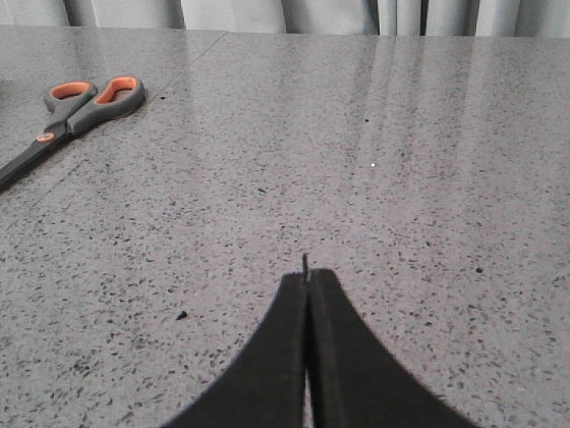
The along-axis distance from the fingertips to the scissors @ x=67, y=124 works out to 0.252 metres.
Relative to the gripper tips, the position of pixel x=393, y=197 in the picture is higher.
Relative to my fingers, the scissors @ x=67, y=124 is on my left.
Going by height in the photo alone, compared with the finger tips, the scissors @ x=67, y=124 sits higher.
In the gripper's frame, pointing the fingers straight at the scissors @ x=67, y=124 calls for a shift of 0.172 metres left and 0.023 metres down.
